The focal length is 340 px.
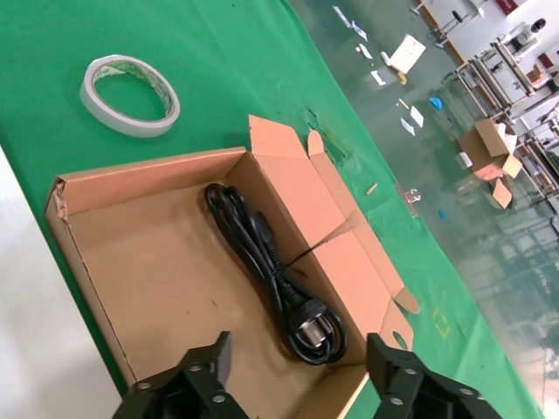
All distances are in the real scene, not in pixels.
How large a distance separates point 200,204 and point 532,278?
4.531 m

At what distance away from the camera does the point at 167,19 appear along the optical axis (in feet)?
1.474

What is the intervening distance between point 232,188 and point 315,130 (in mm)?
230

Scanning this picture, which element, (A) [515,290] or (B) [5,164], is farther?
(A) [515,290]

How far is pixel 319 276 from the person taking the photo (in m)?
0.339

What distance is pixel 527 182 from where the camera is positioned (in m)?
5.655

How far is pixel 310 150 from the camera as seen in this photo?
0.511 m

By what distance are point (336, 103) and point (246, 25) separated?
0.214 m

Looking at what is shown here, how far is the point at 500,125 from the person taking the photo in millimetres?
3764

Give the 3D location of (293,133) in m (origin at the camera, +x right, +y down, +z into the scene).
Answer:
(0.016, -0.111, 0.483)

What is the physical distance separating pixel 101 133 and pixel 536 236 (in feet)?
18.879

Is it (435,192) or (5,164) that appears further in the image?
(435,192)

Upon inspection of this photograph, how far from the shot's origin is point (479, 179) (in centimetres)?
398.2

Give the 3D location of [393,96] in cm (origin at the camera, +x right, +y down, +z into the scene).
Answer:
(112.3, -115.5, 341.6)

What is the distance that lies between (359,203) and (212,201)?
10.94 inches

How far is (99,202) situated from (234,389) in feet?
0.604

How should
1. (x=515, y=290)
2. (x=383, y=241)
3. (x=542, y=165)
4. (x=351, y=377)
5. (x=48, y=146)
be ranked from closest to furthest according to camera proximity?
(x=48, y=146)
(x=351, y=377)
(x=383, y=241)
(x=515, y=290)
(x=542, y=165)

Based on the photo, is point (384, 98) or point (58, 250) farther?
point (384, 98)

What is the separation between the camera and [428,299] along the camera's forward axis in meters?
0.539

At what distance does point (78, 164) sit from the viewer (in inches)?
11.11

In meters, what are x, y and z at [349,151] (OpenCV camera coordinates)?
(0.120, -0.106, 0.603)

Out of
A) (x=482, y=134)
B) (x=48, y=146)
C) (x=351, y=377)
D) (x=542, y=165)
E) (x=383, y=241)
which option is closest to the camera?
(x=48, y=146)

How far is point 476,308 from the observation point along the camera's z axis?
0.635 m
